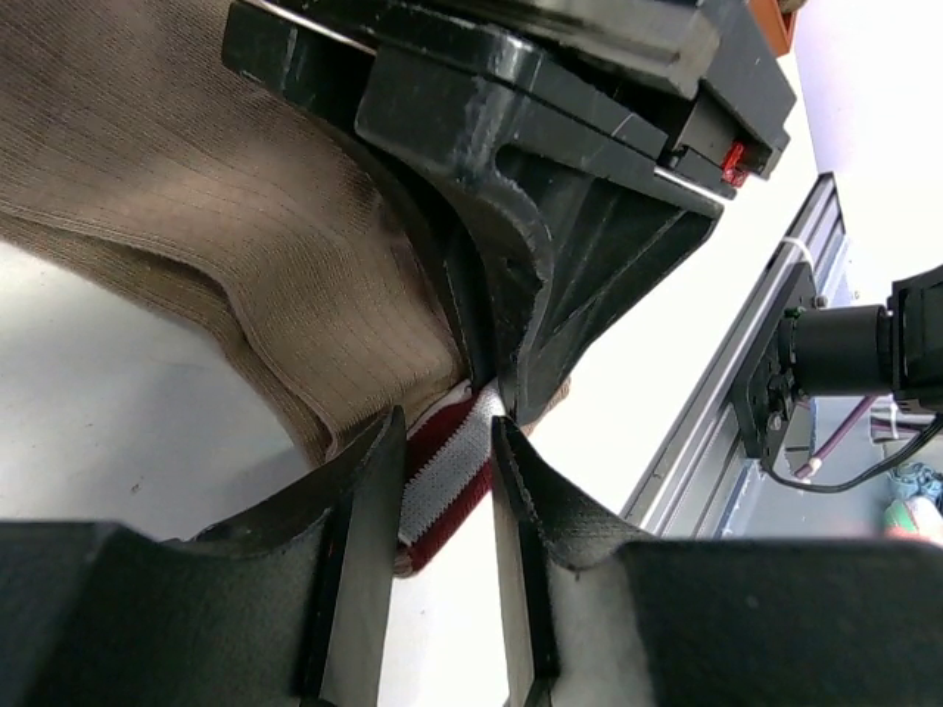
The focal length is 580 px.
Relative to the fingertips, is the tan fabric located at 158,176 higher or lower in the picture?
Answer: The tan fabric located at 158,176 is higher in the picture.
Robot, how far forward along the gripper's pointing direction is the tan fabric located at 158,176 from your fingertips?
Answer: Measured along the approach axis, the fingertips are short of the tan fabric located at 158,176 by 2.9 centimetres.
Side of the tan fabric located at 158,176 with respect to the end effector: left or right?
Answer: From the hand's current position, the tan fabric located at 158,176 is to the left.
